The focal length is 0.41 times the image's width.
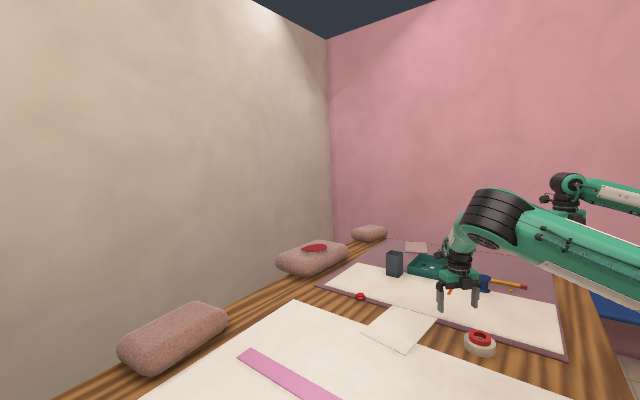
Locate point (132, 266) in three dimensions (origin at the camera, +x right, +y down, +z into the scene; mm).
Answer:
(-1024, 363, 1507)

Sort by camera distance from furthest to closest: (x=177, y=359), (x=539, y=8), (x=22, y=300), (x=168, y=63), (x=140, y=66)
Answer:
1. (x=539, y=8)
2. (x=168, y=63)
3. (x=140, y=66)
4. (x=22, y=300)
5. (x=177, y=359)

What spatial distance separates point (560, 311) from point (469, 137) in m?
1.437

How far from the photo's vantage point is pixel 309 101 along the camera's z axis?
263.4 cm

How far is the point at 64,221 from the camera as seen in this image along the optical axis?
4.180 ft

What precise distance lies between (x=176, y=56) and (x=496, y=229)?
73.40 inches

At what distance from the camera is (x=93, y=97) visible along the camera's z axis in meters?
1.334

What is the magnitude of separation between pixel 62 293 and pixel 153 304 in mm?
432

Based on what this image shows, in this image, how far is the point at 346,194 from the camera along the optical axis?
291.0 cm

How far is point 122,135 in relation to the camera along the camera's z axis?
56.60 inches

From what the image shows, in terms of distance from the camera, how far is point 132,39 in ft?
4.757

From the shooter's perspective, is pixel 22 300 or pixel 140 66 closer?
pixel 22 300

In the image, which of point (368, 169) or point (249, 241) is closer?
point (249, 241)

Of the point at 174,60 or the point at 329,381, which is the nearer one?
the point at 329,381

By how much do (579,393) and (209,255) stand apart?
1.842m

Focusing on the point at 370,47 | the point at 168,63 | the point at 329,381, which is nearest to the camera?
the point at 329,381

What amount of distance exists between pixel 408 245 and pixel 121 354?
1603 mm

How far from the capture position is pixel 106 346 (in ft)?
4.696

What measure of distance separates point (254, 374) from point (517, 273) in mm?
1348

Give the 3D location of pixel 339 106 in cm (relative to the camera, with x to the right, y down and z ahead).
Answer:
(19.8, -95.0, 280.4)

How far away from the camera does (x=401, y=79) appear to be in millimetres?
2400

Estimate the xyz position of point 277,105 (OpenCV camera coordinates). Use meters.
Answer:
(-0.355, -0.789, 2.304)

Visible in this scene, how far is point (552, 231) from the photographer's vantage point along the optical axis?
45.1 centimetres
